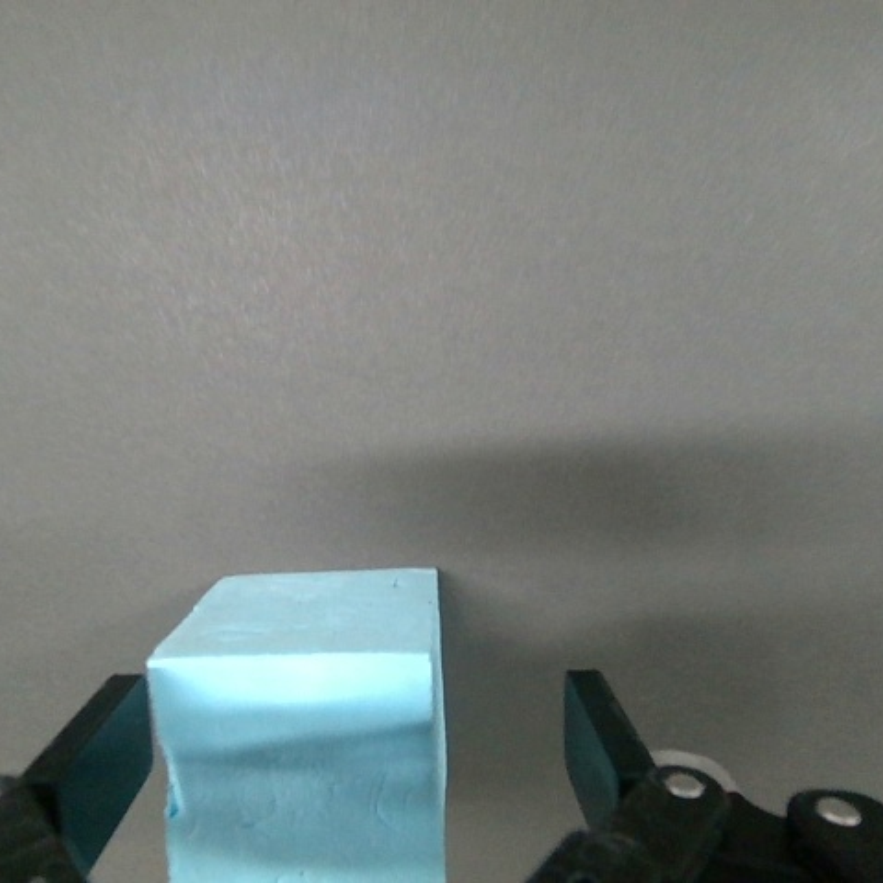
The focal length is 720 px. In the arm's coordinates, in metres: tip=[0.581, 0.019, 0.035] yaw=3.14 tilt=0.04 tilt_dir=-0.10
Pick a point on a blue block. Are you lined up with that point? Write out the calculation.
Blue block: pixel (298, 698)
Going straight down, the gripper lands at: (360, 718)
Error right in the picture ≈ -0.009 m
Error up in the picture ≈ 0.015 m
Picture right, in the arm's axes = (cos(yaw), sin(yaw)) = (cos(3.14), sin(3.14)) = (-1.000, 0.002)
Picture up, in the arm's axes = (-sin(yaw), cos(yaw)) = (-0.002, -1.000)
Move = error right × picture right + error up × picture up = -0.009 × (-1.000, 0.002) + 0.015 × (-0.002, -1.000) = (0.009, -0.015) m
Target = tip + move = (0.581, 0.019) + (0.009, -0.015) = (0.590, 0.004) m
Length of the move = √(0.009² + (-0.015)²) = 0.017 m
Lined up (within 0.02 m)? 0.017 < 0.02, so yes
